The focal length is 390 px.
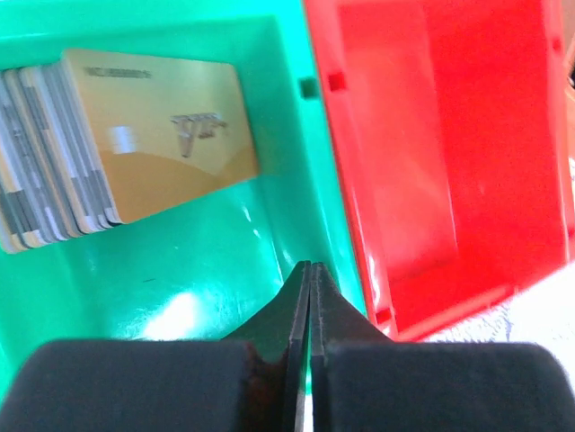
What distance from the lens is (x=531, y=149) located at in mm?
185

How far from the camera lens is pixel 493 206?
218 millimetres

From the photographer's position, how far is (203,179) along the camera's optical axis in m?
0.165

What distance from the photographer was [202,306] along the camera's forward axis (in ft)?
0.680

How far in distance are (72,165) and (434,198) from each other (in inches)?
7.96

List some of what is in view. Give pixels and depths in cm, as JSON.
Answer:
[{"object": "green bin", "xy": [204, 279], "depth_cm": 20.6}]

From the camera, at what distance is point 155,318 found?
200 mm

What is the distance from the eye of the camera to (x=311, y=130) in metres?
0.133

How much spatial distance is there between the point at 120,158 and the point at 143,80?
30 millimetres

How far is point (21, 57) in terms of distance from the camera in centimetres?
11.6

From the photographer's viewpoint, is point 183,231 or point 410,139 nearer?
point 183,231

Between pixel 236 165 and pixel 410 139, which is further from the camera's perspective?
pixel 410 139

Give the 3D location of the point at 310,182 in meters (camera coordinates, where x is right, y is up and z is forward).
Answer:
(0.009, 0.012, 0.139)

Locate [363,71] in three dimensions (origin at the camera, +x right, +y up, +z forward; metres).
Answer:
(0.043, 0.082, 0.218)

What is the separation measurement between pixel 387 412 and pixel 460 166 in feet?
0.764

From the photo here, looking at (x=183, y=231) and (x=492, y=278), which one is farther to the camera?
(x=492, y=278)

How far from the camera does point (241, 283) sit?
0.213 metres

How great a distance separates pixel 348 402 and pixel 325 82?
0.117 metres
